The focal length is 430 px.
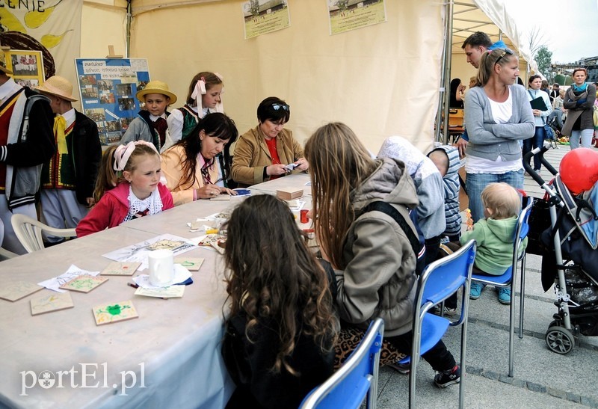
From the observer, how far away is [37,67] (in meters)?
3.97

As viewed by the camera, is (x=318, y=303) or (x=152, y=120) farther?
(x=152, y=120)

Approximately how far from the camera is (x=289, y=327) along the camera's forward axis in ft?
3.70

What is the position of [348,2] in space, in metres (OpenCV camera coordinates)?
(0.43, -1.75, 3.76)

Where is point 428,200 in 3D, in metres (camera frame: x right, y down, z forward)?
(0.63, -0.02, 2.12)

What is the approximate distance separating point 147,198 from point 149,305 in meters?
1.21

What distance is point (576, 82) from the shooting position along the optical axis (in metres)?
8.20

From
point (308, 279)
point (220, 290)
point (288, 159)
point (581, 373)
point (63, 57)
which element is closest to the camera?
point (308, 279)

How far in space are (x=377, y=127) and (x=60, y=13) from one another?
3.35m

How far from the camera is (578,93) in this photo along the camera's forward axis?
8.20 metres

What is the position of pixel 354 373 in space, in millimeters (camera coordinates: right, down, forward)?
(134, 405, 1042)

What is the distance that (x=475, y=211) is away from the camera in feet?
9.93

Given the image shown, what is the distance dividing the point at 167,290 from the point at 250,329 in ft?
1.36

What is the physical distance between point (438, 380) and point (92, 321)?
1.64 meters

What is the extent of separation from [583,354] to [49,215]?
3.66 meters

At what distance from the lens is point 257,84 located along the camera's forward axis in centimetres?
458

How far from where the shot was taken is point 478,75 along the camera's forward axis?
9.78 ft

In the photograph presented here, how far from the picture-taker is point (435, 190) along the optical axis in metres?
2.13

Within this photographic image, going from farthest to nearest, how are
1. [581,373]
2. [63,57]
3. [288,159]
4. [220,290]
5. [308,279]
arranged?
1. [63,57]
2. [288,159]
3. [581,373]
4. [220,290]
5. [308,279]

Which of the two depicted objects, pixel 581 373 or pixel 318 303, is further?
pixel 581 373

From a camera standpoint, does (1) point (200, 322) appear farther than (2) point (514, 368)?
No

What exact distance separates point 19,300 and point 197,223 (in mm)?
941

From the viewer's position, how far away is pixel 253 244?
117cm
